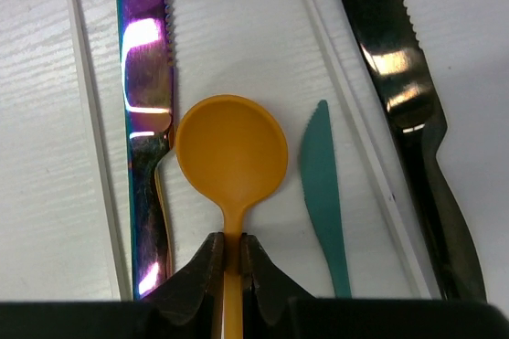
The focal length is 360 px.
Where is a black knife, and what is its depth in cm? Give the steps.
Position in the image: (414, 111)
Endpoints: (395, 142), (446, 125)
Apparent span = sqrt((446 - 395)^2 + (142 - 125)^2) = 54 px
Physical span ≈ 1.9 cm
Distance from the camera = focal length * physical span / apparent span = 360 * 1.9 / 54 = 12.7 cm
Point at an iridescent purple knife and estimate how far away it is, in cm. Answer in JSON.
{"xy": [145, 111], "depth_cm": 13.8}
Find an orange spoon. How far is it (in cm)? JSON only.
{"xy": [233, 153], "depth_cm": 13.4}
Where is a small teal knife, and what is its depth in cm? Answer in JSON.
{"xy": [327, 203], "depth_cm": 14.4}
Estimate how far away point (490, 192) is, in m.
0.139
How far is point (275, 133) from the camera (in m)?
0.130
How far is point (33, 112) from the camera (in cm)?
14.3
